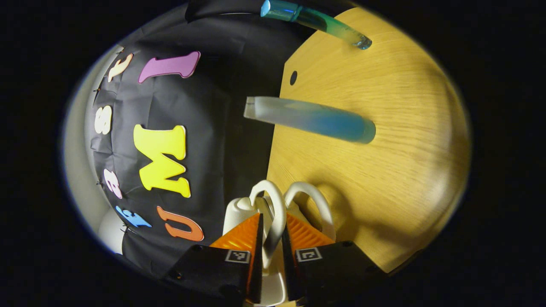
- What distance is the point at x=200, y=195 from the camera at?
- 0.441 meters.
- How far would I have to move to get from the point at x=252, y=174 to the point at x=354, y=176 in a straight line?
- 0.369 meters.
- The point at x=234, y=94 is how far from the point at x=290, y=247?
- 0.436 meters.
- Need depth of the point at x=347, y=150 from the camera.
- 0.129 meters.
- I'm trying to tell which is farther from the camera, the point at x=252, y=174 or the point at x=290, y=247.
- The point at x=252, y=174.
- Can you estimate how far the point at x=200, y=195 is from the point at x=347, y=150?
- 0.506 meters.
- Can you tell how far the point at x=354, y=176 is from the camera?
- 0.114 meters.
